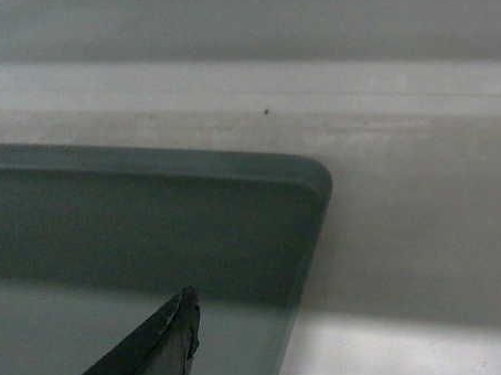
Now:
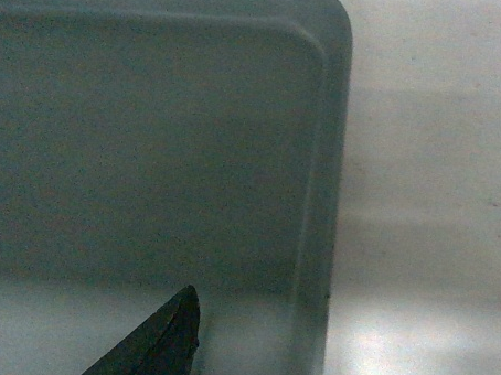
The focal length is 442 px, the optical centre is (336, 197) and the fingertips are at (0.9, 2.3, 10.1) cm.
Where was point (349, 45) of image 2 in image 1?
[330, 190]
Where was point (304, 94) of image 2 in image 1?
[305, 214]
